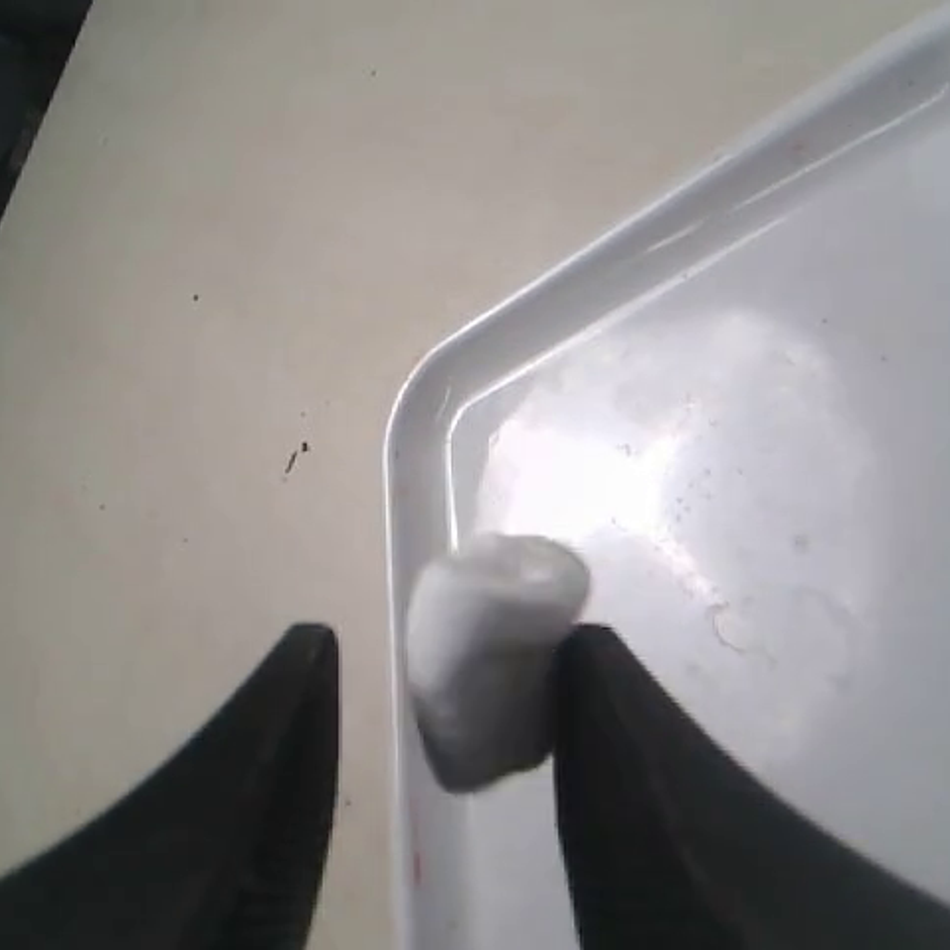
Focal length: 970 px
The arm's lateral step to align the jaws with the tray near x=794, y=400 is 2.7 inches to the right.
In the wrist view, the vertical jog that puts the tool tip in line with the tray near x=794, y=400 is 0.4 inches up.
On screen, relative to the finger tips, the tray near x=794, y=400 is higher.
